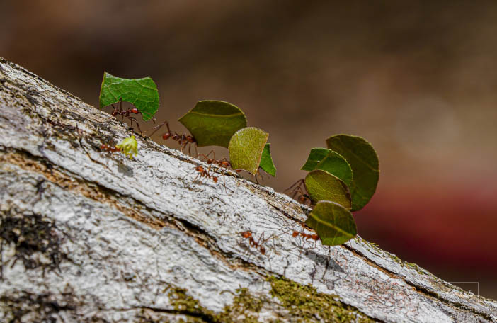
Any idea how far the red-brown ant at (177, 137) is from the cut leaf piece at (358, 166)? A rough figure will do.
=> 4 centimeters.
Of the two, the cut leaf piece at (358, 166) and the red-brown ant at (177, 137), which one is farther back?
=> The red-brown ant.
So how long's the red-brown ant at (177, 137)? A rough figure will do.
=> 1 centimeter.
